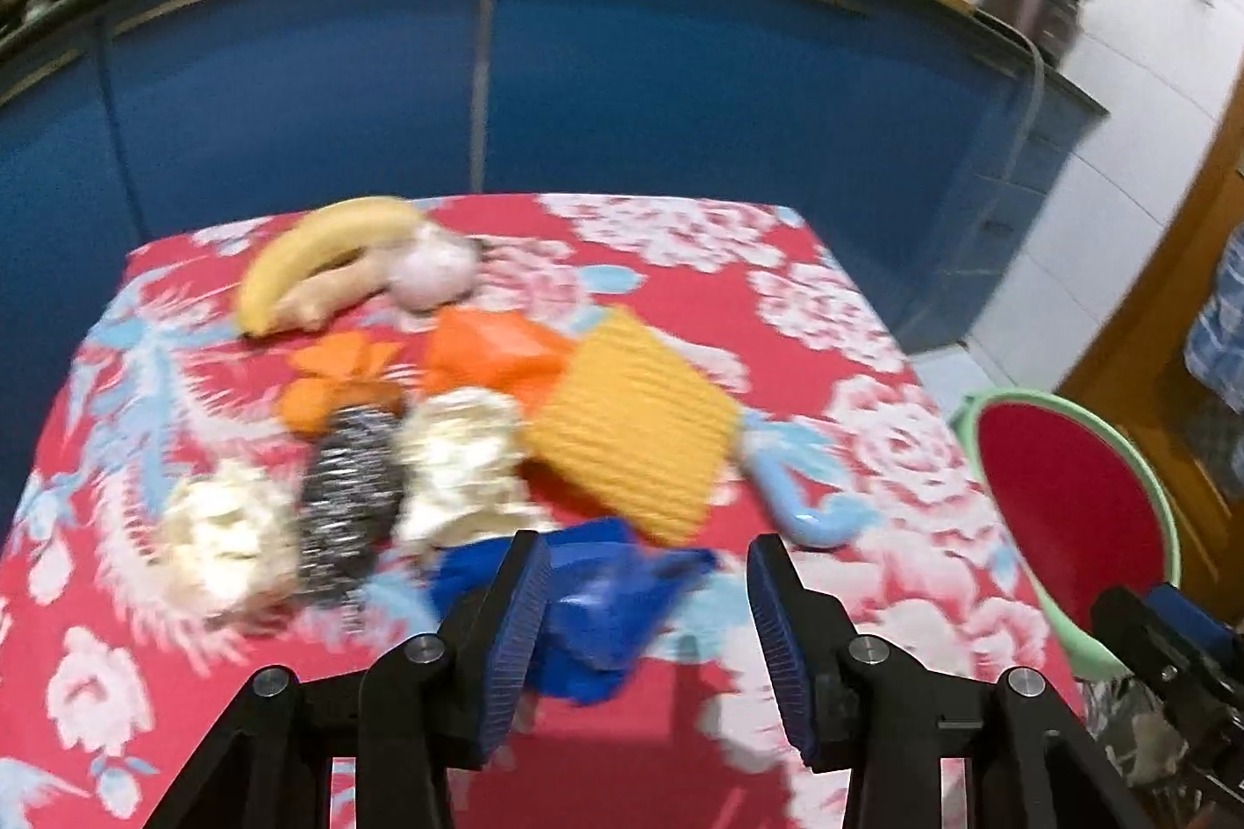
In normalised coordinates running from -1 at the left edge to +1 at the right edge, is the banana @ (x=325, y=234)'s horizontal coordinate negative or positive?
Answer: negative
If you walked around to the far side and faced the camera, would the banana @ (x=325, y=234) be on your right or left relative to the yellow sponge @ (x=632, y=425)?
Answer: right
